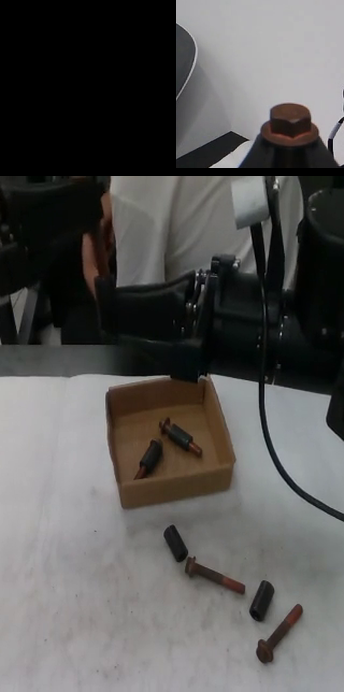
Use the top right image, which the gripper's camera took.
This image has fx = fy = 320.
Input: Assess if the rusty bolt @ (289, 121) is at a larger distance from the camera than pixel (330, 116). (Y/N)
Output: N
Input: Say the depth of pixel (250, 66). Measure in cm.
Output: 83.2 centimeters or so.
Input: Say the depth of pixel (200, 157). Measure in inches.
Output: Looks like 30.0 inches.
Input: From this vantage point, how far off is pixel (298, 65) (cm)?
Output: About 76.4 centimeters.
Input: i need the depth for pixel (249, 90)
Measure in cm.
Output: It's about 85.4 centimeters away.
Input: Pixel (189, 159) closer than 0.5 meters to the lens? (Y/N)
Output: N
